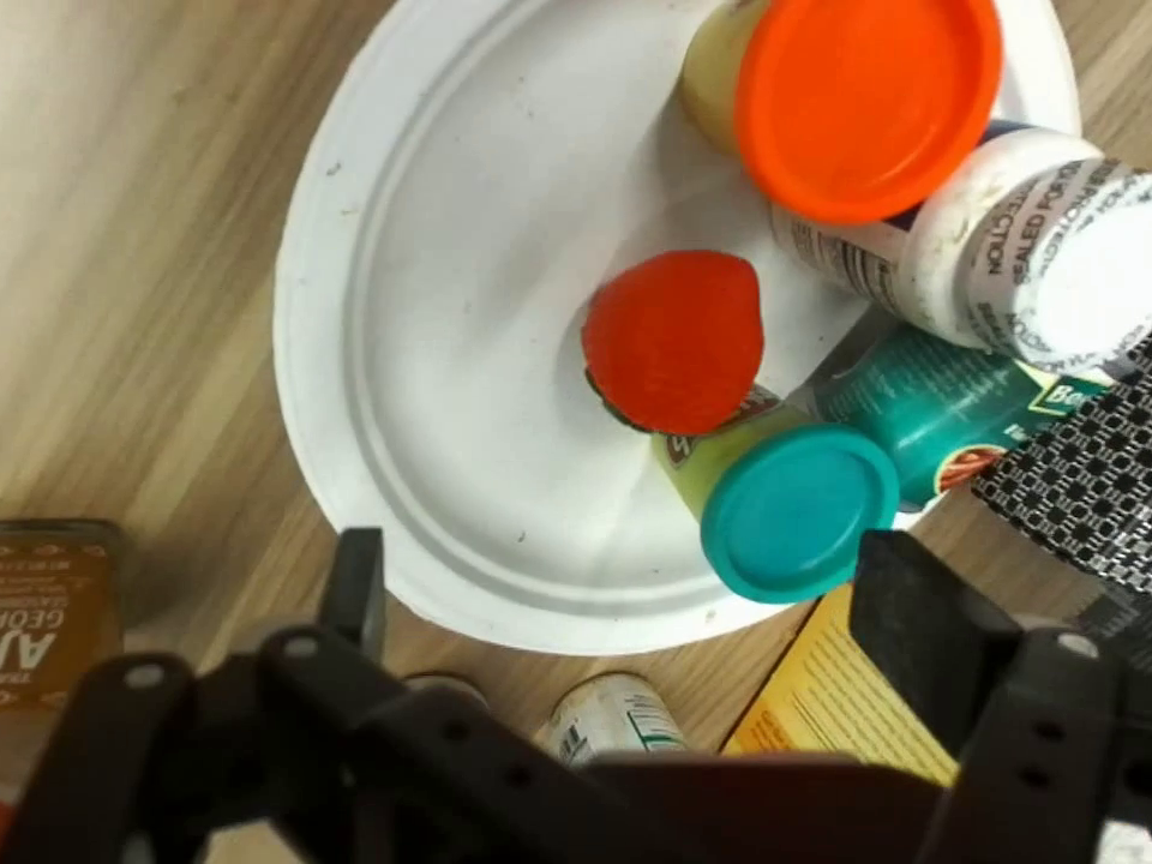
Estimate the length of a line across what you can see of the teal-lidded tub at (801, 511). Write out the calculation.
Physical span ≈ 4.7 cm
Edge pixels: (700, 534), (876, 446)
Span in pixels = √((876 − 700)² + (534 − 446)²) = 197 px
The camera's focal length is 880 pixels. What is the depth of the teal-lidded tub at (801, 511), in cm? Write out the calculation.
Distance = focal length × physical span ÷ span in pixels = 880 × 4.7 ÷ 197 = 21.0 cm
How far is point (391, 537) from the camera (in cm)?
23.9
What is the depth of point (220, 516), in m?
0.25
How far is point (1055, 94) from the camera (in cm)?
21.7
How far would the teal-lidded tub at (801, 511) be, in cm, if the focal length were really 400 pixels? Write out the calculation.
Distance = focal length × physical span ÷ span in pixels = 400 × 4.7 ÷ 197 = 9.5 cm
